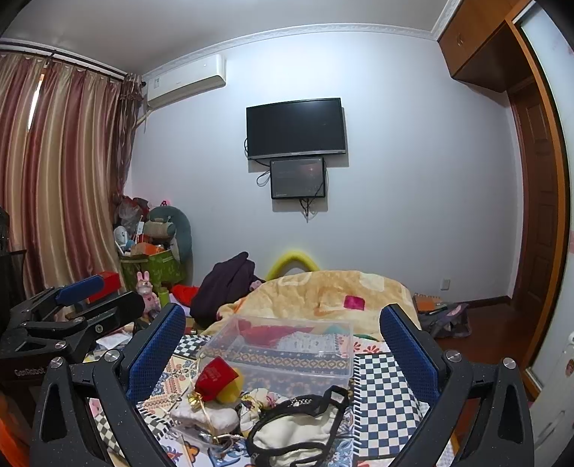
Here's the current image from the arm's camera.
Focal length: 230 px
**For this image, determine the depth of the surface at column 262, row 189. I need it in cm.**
178

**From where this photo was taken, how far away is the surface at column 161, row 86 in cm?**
168

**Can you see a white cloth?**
yes

